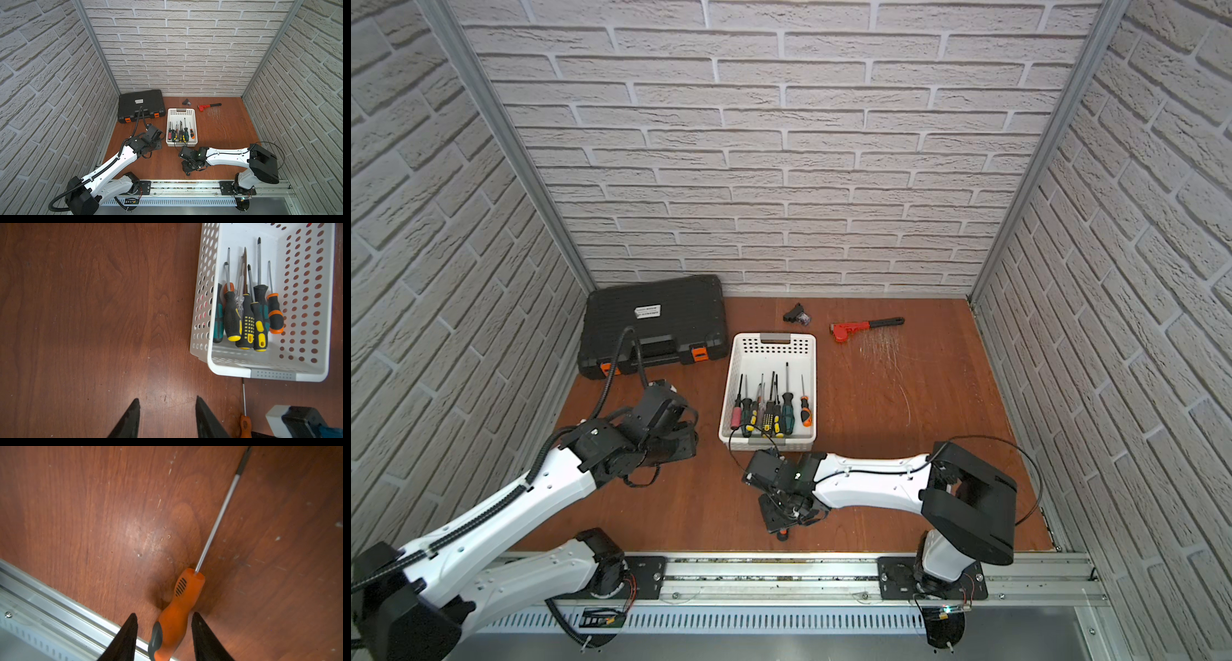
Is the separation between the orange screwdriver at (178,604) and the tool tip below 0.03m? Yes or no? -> yes
